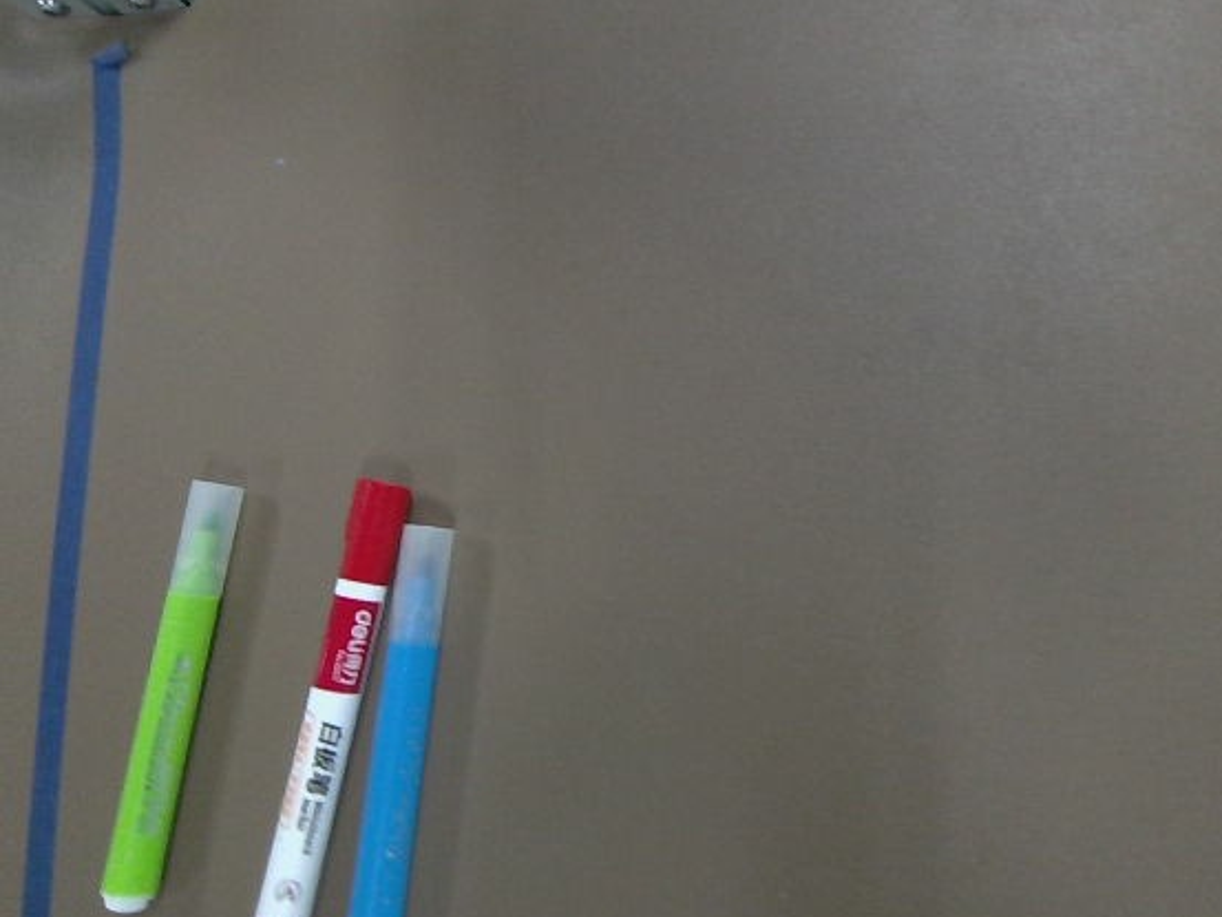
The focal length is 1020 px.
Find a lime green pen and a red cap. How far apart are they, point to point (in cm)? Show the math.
Lime green pen: at (213, 504), depth ≈ 33.9 cm
Red cap: at (381, 504), depth ≈ 32.0 cm
Difference in the image plane ≈ 6.2 cm
Depth difference = 33.9 - 32.0 = 1.9 cm
Distance = sqrt(difference in the image plane^2 + depth difference^2) = sqrt(6.2^2 + 1.9^2) = 6.5 cm
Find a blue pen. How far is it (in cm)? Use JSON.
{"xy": [425, 555], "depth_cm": 32.4}
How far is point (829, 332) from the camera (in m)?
0.312
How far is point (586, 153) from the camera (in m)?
0.333
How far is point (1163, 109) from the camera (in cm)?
30.1
